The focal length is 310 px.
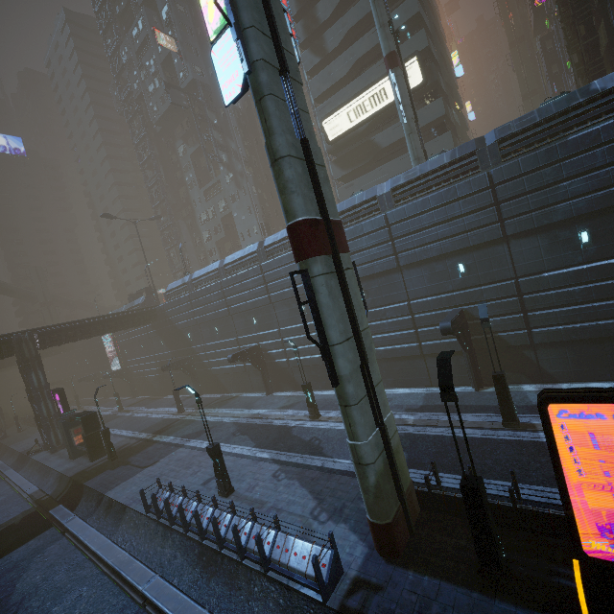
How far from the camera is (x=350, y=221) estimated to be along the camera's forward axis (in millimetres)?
22156

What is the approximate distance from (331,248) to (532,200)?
12852 mm

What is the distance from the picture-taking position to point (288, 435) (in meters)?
19.3

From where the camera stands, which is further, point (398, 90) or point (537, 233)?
point (398, 90)

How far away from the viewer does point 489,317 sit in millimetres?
17766

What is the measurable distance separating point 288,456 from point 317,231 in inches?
513

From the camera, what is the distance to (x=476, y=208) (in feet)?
55.6

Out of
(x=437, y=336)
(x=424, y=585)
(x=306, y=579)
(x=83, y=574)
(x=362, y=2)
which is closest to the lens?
(x=424, y=585)

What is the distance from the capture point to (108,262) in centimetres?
7681

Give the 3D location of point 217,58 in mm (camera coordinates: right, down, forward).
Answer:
(-2945, -8173, 10078)

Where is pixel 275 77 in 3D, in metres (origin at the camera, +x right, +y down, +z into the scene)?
(-0.89, -6.59, 8.80)

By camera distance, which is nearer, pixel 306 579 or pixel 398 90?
pixel 306 579

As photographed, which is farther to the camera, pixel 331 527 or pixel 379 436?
pixel 331 527

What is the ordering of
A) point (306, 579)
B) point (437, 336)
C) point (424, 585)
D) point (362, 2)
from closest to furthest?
point (424, 585) < point (306, 579) < point (437, 336) < point (362, 2)

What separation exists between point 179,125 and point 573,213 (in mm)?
56651

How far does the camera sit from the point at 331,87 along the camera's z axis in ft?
107

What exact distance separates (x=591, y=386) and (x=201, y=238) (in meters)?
52.9

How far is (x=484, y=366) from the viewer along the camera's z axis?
1844cm

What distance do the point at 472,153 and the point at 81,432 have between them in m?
36.3

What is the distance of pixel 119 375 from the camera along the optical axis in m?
46.5

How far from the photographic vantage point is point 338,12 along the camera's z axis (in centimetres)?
3119

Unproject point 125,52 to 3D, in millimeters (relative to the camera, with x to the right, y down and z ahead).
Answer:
(-30442, -42651, 51406)

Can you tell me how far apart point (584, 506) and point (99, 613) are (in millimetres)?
16909
